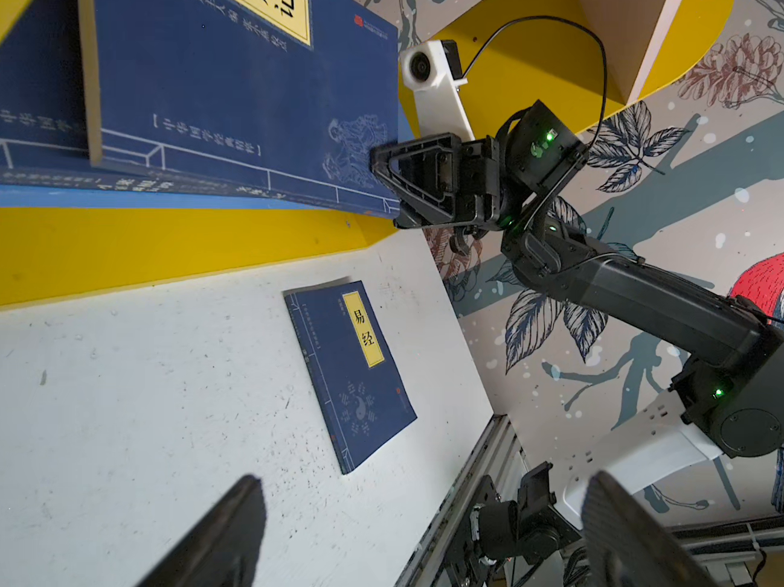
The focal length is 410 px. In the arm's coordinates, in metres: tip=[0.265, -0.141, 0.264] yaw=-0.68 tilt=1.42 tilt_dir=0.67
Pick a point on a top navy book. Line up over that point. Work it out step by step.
Top navy book: pixel (221, 63)
Spot straight below the gripper: below the image
Error right in the image ~ -0.083 m
Error up in the image ~ 0.149 m
Image right, in the arm's axes = (cos(yaw), sin(yaw)) = (cos(-0.68), sin(-0.68)) = (0.778, -0.629)
Image up, in the arm's axes = (-sin(yaw), cos(yaw)) = (0.629, 0.778)
Move = error right * image right + error up * image up = -0.083 * (0.778, -0.629) + 0.149 * (0.629, 0.778) = (0.029, 0.168) m
New position = tip + move = (0.265, -0.141) + (0.029, 0.168) = (0.294, 0.027) m
Distance to move = sqrt(0.029**2 + 0.168**2) = 0.170 m
Lined up before the move (within 0.02 m)? 0.170 >= 0.02, so no
